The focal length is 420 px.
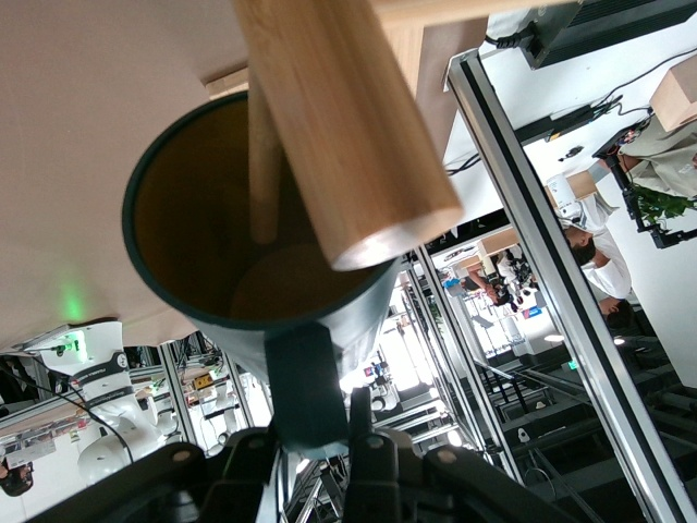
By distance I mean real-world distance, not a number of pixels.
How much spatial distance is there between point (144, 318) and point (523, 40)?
3.970ft

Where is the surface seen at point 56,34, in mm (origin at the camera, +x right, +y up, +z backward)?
(-228, 179, -323)

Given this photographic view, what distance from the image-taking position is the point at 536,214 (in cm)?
51.9

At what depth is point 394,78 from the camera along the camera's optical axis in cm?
6.8

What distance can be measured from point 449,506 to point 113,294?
3.362 ft

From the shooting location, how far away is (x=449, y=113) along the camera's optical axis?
0.711 meters

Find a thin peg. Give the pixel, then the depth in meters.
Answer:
(261, 162), 0.126 meters

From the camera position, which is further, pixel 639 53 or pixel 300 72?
pixel 639 53

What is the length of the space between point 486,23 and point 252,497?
22.44 inches

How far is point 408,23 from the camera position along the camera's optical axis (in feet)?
0.262

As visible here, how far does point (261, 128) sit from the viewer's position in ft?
0.362

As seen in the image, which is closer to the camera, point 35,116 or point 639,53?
point 35,116

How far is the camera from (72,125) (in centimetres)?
41.9

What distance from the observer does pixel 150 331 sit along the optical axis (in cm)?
149.4

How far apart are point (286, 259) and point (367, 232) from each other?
130 mm

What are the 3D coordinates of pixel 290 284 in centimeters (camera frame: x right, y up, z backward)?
(-2.7, -0.8, -18.6)

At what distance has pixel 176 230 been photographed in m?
0.136

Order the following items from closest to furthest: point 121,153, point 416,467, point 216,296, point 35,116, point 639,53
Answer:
point 416,467
point 216,296
point 35,116
point 121,153
point 639,53
